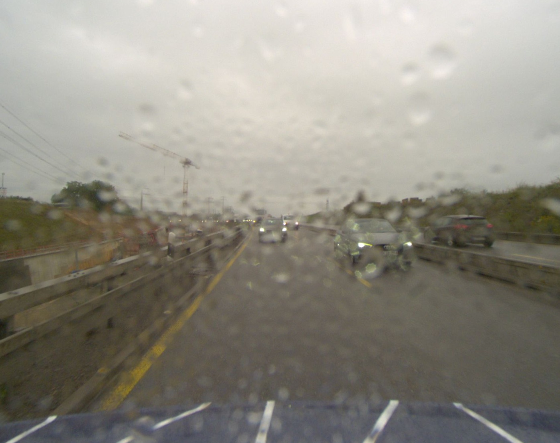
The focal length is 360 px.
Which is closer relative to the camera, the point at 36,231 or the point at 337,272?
the point at 337,272

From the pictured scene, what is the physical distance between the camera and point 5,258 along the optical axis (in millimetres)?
52853

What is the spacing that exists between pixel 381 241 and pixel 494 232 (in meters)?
5.86

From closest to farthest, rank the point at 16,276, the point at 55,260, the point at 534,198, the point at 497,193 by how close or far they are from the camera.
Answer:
the point at 534,198 < the point at 497,193 < the point at 16,276 < the point at 55,260

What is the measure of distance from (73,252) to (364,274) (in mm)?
76190

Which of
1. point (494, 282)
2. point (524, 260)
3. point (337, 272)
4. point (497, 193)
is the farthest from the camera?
point (497, 193)

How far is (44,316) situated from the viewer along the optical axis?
3362 millimetres

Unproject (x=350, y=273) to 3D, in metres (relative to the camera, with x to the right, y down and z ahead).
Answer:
(2.03, 1.50, 10.72)

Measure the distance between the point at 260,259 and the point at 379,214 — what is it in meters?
50.8

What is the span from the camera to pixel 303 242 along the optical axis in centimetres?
2271

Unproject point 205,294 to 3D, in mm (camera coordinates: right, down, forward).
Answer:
(-1647, 1603, 7966)

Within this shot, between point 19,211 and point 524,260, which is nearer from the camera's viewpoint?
point 524,260

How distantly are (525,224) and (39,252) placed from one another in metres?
68.1

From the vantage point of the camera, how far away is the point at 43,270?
61726 millimetres

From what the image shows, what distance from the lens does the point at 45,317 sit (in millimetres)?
3383

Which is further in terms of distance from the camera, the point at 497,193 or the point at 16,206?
the point at 16,206

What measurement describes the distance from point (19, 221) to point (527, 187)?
8232 centimetres

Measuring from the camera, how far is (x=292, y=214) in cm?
4509

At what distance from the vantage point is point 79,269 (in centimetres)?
6624

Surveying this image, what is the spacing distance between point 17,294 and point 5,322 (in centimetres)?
6400

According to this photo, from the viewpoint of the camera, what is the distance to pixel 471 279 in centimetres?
927

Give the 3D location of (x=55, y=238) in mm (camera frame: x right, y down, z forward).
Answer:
(-45788, 3436, 72893)

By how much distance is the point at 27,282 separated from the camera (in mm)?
56867
